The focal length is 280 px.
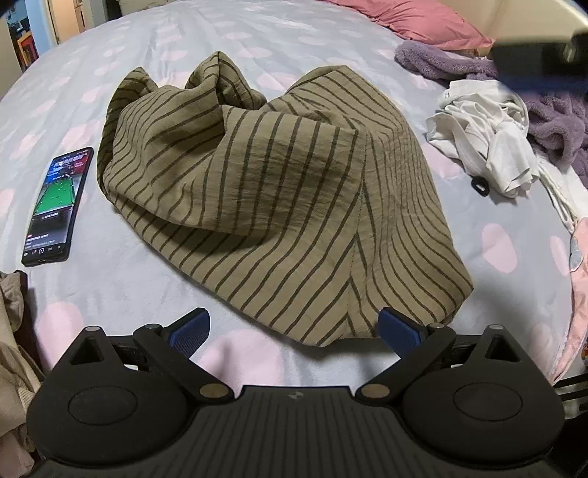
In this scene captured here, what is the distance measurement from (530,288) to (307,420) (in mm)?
336

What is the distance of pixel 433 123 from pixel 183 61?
0.433m

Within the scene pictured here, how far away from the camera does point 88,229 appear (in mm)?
211

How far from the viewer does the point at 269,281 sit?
16.9 centimetres

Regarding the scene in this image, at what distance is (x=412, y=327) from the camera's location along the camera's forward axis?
0.104 metres

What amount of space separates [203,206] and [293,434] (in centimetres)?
13.6

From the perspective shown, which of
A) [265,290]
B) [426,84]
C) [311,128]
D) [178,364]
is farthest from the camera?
[426,84]

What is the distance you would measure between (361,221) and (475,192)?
24.1 cm

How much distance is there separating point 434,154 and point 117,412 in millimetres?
389

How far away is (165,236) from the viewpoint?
0.188 m

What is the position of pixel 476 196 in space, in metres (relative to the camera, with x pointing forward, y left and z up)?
(0.292, -0.230, 0.062)

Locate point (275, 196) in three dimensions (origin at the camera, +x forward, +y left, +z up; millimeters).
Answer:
(154, 11, 28)

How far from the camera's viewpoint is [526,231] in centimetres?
28.0

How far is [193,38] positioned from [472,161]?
611mm

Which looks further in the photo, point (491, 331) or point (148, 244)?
point (148, 244)

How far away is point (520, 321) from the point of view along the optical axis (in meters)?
0.217

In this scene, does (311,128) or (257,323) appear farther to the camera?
(257,323)

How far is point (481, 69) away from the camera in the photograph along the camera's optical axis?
1.239ft

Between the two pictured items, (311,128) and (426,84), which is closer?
(311,128)

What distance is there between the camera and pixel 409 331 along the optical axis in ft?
0.338

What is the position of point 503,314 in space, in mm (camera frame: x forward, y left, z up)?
(217, -213, -70)

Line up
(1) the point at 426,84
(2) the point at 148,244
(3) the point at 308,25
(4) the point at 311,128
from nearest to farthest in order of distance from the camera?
(4) the point at 311,128 < (2) the point at 148,244 < (1) the point at 426,84 < (3) the point at 308,25

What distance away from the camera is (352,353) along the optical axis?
0.190m
